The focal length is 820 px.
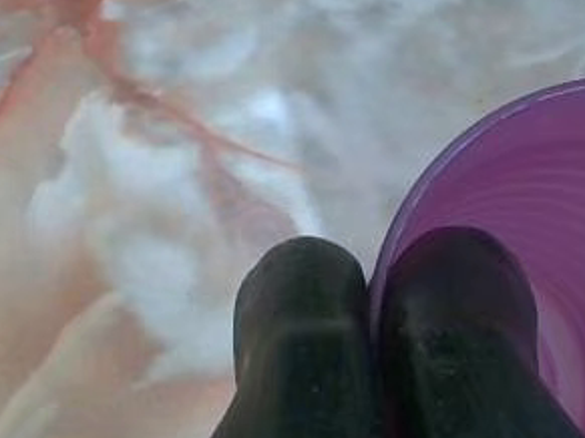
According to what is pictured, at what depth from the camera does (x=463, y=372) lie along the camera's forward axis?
0.068 metres

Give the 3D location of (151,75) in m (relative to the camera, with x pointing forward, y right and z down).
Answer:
(0.234, -0.040, -0.041)

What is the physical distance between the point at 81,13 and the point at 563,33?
147 mm

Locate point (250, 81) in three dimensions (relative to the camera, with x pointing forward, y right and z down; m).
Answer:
(0.234, -0.012, -0.039)

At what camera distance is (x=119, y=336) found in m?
0.196

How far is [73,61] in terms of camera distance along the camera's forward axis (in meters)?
0.235

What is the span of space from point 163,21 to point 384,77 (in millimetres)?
68

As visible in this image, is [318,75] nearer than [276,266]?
No

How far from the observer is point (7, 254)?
205mm

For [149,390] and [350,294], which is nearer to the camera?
[350,294]

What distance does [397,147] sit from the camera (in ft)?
0.741

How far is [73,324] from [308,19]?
0.115m

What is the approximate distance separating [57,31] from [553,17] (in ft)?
0.496

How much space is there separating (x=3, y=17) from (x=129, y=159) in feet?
0.209

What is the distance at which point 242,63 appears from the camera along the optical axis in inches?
9.34

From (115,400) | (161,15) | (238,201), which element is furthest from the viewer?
(161,15)

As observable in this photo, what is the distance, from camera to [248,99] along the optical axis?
0.758ft

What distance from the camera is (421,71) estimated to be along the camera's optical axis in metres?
0.239

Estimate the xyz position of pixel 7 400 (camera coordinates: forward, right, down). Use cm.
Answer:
(18.7, -6.6, 4.2)

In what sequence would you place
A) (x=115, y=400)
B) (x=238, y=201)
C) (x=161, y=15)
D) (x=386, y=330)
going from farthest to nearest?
(x=161, y=15), (x=238, y=201), (x=115, y=400), (x=386, y=330)

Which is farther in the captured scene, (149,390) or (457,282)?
(149,390)

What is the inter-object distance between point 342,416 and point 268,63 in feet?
0.601

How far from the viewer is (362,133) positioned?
0.746ft
